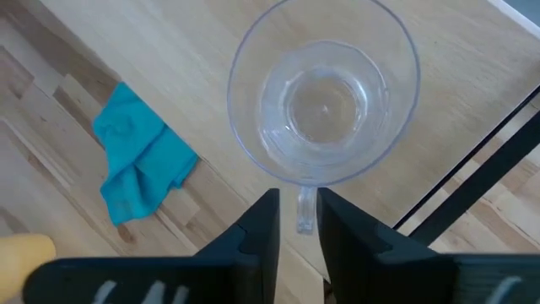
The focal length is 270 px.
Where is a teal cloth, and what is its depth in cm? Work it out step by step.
Pixel: (150, 159)
Edges: (94, 128), (164, 198)
Span in pixels = √((164 − 94)² + (198 − 128)²) = 99 px
True span ≈ 13.3 cm
Depth = focal length × true span / span in pixels = 270 × 13.3 / 99 = 36.3 cm
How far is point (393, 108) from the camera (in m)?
0.17
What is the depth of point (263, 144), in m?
0.19
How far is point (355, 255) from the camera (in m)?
0.07
